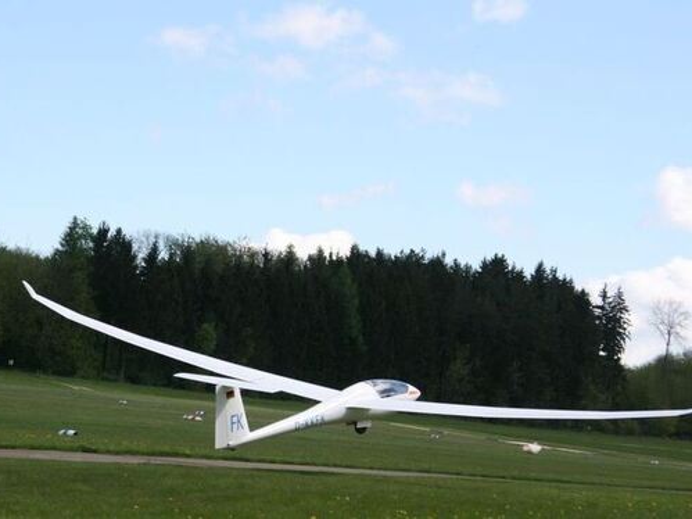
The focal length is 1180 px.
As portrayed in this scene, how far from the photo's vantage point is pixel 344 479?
26180mm

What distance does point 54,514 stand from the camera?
18.0 meters

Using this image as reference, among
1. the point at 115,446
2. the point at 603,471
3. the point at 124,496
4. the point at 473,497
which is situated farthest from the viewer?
the point at 603,471

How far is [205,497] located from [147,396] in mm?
56890

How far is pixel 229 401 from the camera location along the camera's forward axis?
2663 centimetres

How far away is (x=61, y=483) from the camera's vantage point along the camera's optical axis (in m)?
21.2

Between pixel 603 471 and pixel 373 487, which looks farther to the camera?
pixel 603 471

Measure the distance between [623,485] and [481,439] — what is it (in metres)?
28.5

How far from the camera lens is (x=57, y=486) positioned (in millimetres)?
20856

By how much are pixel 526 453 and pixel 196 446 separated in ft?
73.3

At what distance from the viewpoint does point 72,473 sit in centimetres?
2242

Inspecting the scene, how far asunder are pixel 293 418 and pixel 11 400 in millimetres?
25051

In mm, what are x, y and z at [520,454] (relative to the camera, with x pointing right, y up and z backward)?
(7576, -8454, -51437)

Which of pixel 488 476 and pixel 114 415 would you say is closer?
pixel 488 476

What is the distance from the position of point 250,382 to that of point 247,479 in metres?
4.57

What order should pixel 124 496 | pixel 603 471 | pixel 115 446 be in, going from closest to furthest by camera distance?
pixel 124 496, pixel 115 446, pixel 603 471

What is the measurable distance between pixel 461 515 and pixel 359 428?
28.3 ft

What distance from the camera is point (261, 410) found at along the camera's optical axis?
6896 cm

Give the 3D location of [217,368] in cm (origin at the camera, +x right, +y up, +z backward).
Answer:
(-323, -273, -2953)

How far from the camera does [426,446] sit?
48.6m

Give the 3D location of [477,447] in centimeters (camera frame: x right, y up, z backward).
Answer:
(594, -848, -5346)

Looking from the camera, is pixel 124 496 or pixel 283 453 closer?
pixel 124 496

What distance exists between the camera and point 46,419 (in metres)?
39.8
